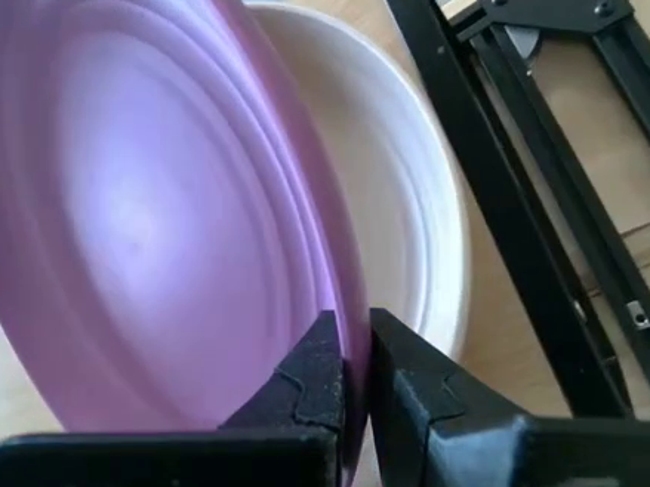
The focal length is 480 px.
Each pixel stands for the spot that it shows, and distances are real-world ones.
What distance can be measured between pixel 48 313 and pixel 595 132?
0.297 metres

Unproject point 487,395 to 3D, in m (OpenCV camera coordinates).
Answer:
(0.023, 0.021, 0.067)

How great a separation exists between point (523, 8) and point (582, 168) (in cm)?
10.1

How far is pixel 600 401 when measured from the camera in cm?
11.6

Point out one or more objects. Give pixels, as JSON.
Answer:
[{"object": "cream plate", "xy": [425, 234]}]

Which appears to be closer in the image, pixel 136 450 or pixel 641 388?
pixel 136 450

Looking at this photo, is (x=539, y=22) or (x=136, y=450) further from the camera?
(x=539, y=22)

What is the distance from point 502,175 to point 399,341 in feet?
0.224

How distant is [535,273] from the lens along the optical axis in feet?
0.410

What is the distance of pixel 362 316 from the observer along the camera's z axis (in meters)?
0.084

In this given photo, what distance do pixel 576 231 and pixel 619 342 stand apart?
2.58 inches

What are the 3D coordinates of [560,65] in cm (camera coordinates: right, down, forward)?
(14.0, -10.6, 29.1)

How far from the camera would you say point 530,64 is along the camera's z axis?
0.296m

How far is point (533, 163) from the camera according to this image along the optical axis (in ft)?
0.959

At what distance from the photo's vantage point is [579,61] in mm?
286

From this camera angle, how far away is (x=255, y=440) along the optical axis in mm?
34

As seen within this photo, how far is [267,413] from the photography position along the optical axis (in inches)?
2.40

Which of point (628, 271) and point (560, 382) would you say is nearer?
point (560, 382)
